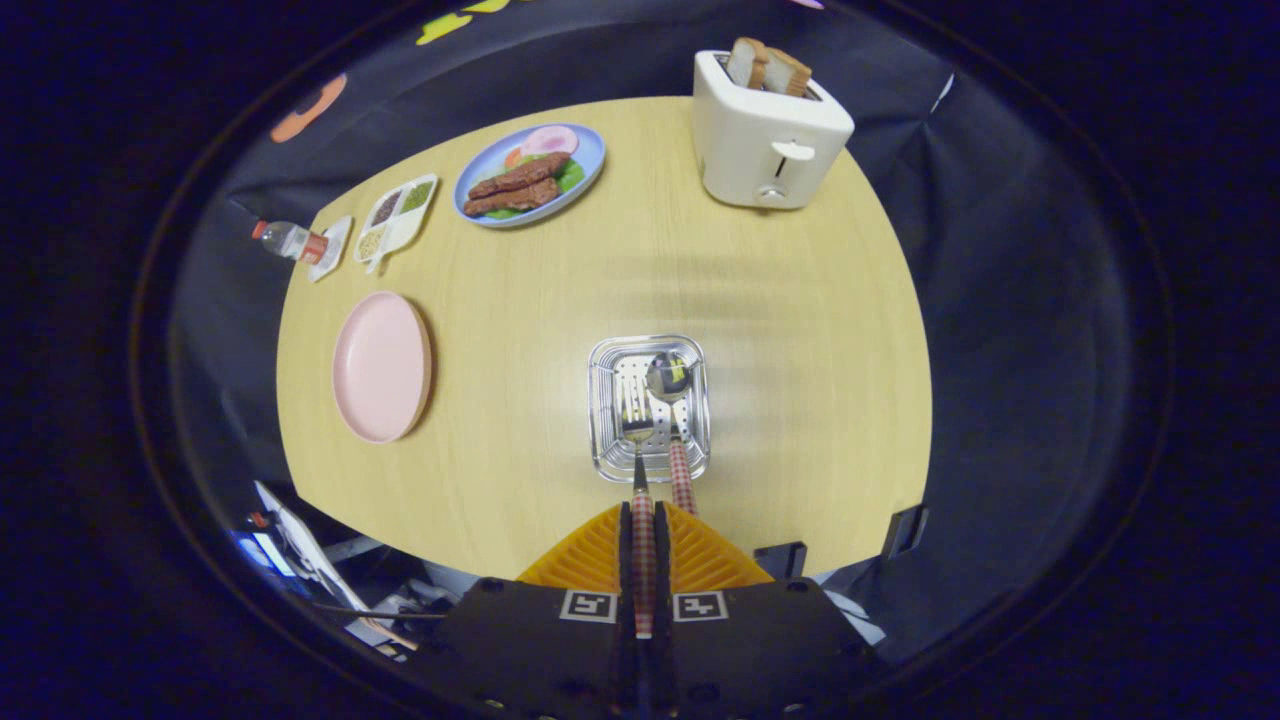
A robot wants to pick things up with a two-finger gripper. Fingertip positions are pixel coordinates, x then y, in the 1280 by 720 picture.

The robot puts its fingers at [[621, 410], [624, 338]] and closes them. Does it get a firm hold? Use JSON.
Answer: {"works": false, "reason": "misses"}

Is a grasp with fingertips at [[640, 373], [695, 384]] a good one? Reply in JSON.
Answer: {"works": true}

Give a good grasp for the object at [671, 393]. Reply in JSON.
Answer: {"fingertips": [[634, 377], [699, 378]]}

